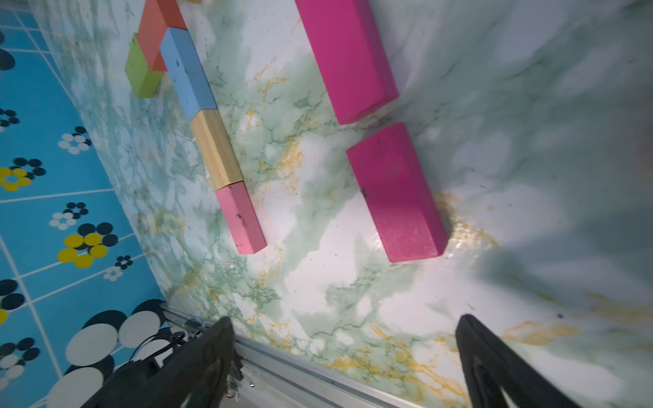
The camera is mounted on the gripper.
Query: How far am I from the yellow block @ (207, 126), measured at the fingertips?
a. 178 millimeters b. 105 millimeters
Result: a
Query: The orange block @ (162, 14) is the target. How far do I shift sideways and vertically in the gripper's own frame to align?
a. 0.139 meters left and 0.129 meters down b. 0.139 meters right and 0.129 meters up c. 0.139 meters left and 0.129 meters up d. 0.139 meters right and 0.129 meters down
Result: c
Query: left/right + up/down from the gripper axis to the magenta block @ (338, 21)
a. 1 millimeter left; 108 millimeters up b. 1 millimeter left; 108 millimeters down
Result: a
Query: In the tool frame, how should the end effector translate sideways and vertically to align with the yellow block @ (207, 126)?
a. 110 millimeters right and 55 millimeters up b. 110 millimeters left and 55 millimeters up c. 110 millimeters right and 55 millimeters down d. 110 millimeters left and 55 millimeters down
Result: b
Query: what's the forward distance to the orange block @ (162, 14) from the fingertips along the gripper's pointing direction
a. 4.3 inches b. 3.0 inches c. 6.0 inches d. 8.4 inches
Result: c
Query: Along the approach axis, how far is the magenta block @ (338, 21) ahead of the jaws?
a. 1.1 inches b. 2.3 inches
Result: b
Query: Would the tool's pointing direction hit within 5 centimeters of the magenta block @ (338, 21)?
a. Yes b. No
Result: b
